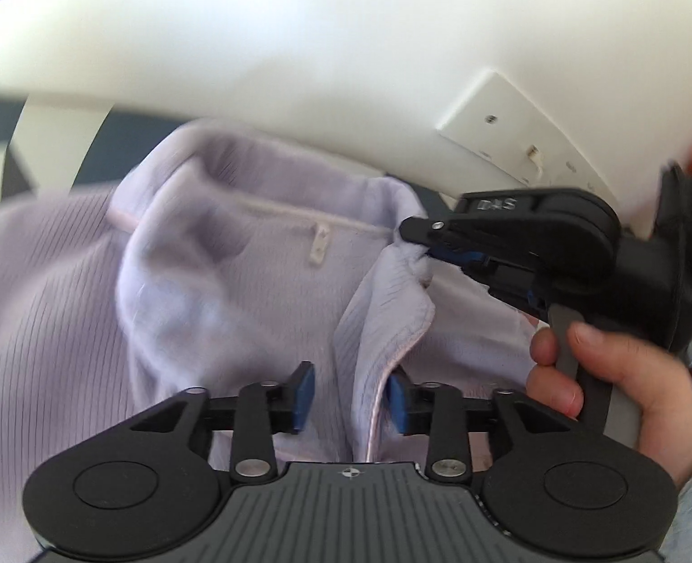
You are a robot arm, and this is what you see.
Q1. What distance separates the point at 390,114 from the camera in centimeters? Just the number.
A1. 31.8

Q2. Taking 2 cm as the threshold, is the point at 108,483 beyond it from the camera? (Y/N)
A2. Y.

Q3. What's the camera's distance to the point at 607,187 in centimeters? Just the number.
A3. 43.0

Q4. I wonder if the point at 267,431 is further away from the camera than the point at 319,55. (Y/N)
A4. N.

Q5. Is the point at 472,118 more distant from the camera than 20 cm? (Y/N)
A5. Y.

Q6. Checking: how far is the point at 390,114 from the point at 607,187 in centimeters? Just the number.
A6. 41.5

